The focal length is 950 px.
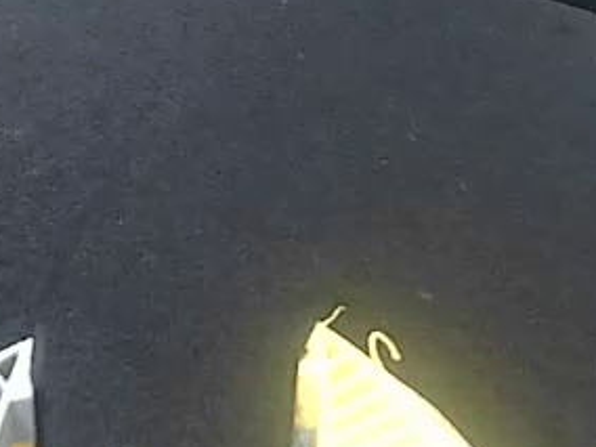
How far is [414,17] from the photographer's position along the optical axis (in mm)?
401

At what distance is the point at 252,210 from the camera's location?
0.295 meters

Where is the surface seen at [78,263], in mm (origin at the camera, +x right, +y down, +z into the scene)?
(-61, 11, 262)

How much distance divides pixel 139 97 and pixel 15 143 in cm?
5.0

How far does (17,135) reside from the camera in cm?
29.0

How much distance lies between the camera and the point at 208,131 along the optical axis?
1.039 ft

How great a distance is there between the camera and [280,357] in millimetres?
259

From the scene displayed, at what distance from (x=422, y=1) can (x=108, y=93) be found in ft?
0.520

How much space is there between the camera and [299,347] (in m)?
0.263

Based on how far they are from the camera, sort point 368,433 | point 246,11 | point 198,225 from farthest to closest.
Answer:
point 246,11
point 198,225
point 368,433

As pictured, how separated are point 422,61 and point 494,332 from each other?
13.1 cm

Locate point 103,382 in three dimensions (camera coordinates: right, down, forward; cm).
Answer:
(-4.9, 4.0, 23.7)

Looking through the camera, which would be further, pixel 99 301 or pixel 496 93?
pixel 496 93

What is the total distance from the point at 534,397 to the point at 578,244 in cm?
7.1

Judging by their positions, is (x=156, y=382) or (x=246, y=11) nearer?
(x=156, y=382)

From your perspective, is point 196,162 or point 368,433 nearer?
point 368,433

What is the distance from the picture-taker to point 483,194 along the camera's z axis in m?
0.332

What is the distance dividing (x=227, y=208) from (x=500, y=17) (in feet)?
0.604

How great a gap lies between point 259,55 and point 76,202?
10.8cm

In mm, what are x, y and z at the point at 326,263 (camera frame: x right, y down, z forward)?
(8, 12, 288)

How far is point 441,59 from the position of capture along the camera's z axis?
0.384 m

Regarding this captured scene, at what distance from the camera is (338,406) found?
120mm

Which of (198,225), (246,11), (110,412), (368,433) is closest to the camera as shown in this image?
(368,433)
